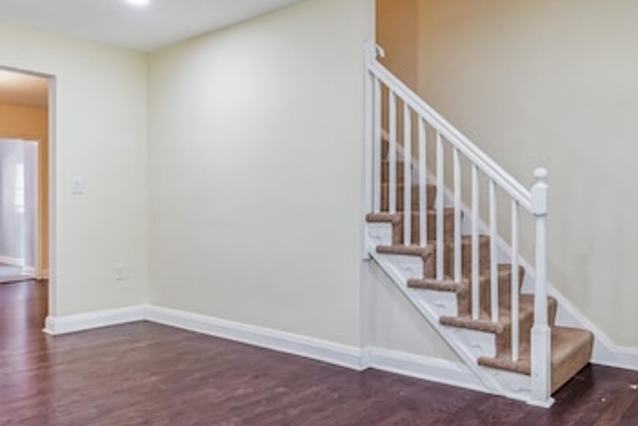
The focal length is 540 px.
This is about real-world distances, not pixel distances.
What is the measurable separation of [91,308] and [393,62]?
10.4 ft

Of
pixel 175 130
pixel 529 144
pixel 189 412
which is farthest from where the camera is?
pixel 175 130

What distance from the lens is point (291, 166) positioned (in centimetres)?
368

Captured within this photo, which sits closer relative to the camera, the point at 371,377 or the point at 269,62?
the point at 371,377

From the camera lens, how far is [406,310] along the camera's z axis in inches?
125

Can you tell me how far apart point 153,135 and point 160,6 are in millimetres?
1375

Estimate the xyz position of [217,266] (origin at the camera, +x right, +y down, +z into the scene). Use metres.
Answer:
(-0.77, 0.41, 4.28)

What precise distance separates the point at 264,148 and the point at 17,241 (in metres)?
7.66

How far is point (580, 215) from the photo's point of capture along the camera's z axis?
10.5 ft

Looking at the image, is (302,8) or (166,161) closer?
(302,8)

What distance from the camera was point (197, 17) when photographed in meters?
3.95

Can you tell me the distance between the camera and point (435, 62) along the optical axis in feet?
13.0

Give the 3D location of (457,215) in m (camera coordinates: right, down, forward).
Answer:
(0.75, 0.01, 2.84)

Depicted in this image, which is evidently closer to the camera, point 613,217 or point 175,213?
point 613,217

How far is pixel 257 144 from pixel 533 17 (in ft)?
6.82

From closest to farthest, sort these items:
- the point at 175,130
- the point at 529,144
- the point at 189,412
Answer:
the point at 189,412, the point at 529,144, the point at 175,130

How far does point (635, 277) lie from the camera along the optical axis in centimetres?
299

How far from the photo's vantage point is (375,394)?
2.84 metres

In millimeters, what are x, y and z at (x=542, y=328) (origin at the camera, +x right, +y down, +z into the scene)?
(1103, 568, 2545)

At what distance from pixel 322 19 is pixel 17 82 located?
13.2 ft

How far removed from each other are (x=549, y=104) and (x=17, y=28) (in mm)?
3838

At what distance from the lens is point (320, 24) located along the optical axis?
349 centimetres

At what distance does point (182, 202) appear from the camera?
4590mm
